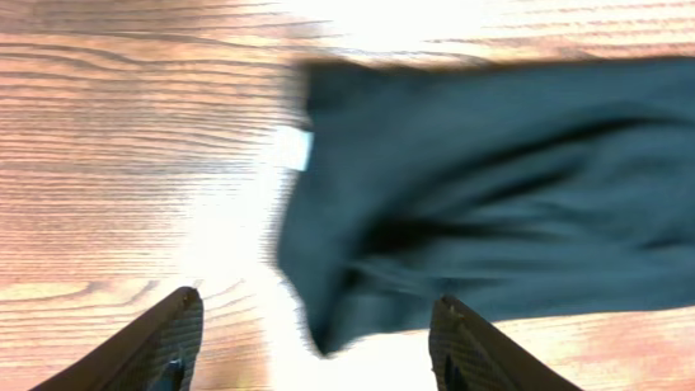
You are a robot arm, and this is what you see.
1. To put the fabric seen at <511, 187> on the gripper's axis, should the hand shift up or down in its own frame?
down
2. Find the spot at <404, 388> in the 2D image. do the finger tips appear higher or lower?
Higher
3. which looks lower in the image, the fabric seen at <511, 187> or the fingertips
The fingertips
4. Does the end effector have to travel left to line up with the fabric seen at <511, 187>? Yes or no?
No
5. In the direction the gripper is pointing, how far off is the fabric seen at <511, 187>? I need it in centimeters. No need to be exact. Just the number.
17
